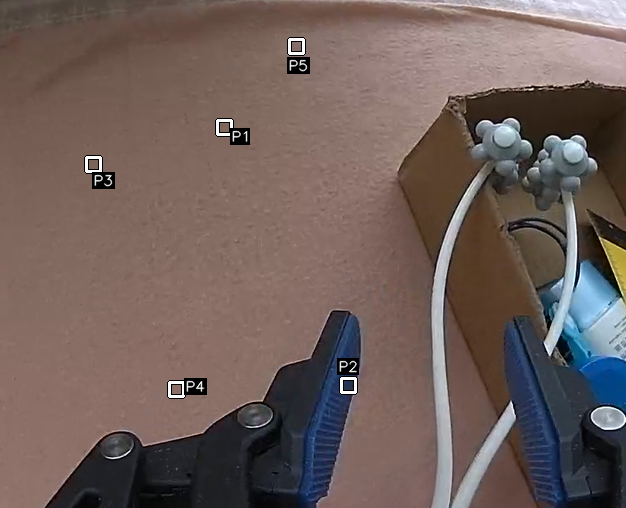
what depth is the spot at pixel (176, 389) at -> 18.4 cm
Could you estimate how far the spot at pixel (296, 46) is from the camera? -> 25.9 cm
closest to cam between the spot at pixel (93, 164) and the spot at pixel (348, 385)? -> the spot at pixel (348, 385)
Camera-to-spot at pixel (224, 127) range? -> 23.0 cm
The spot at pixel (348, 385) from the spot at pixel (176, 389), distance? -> 10.8 cm
